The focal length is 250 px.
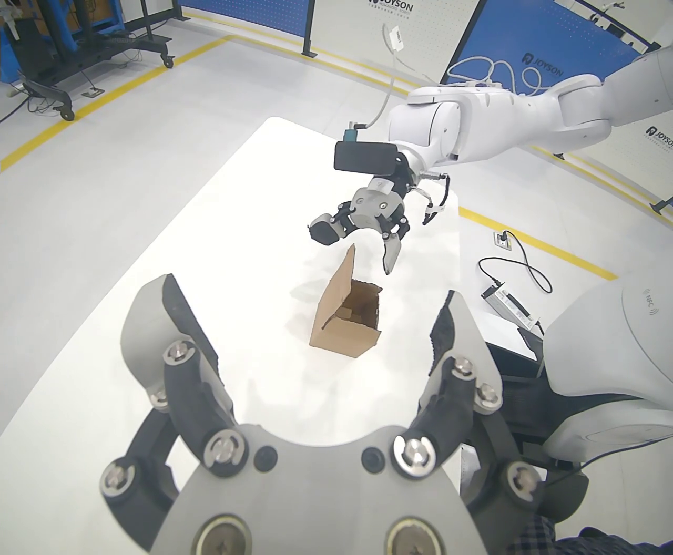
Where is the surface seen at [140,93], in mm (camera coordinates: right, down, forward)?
(-1290, -1337, 1670)

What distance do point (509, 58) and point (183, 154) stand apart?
9.550 feet

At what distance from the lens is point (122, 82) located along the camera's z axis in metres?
1.707

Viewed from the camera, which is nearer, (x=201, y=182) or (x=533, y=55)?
(x=201, y=182)

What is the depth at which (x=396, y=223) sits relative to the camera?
342 millimetres

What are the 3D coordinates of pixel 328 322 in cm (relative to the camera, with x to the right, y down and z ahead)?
(0.9, 5.3, 33.4)

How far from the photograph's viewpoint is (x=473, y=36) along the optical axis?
2058mm

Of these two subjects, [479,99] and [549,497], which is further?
[549,497]

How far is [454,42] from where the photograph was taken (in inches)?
84.28

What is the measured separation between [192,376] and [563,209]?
294.1cm

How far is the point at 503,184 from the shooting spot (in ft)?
6.634

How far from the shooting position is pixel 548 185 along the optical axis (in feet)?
7.196

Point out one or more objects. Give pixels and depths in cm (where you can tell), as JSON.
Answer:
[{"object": "carton", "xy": [347, 315]}, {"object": "grey power adapter", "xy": [507, 302], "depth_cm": 127.1}]

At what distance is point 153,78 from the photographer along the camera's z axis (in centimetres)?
180.6

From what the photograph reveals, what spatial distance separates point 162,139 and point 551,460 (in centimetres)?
222.0

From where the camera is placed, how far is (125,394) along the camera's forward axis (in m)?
0.302

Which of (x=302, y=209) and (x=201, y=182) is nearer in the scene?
(x=302, y=209)

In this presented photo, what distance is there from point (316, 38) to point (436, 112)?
3.114 metres
